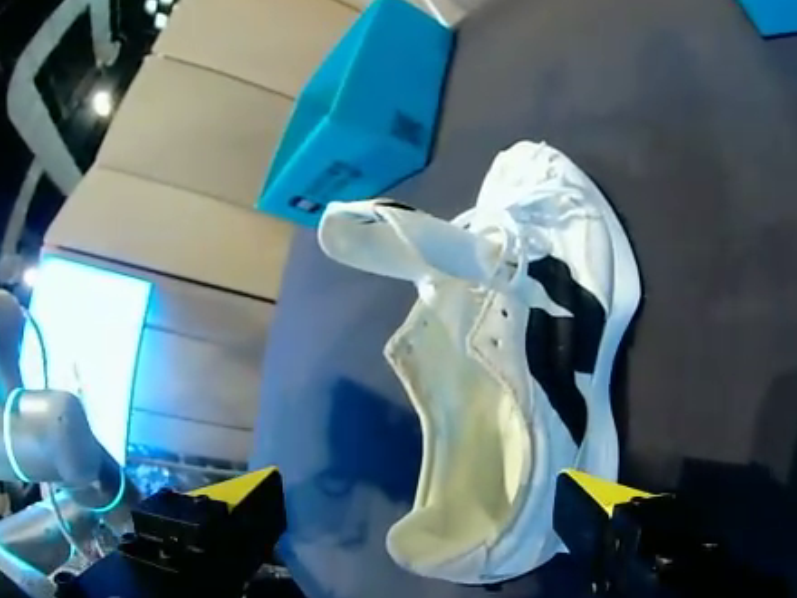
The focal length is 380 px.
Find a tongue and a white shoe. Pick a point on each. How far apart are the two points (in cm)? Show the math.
Tongue: at (348, 227), depth ~ 16.4 cm
White shoe: at (500, 354), depth ~ 15.8 cm
Gap across the image ~ 8.7 cm
Depth gap = 16.4 - 15.8 = 0.6 cm
Total distance = sqrt(gap across the image**2 + depth gap**2) = sqrt(8.7**2 + 0.6**2) = 8.7 cm
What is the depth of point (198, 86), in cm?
169.8
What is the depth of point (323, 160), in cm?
46.1
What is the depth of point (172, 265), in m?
1.60
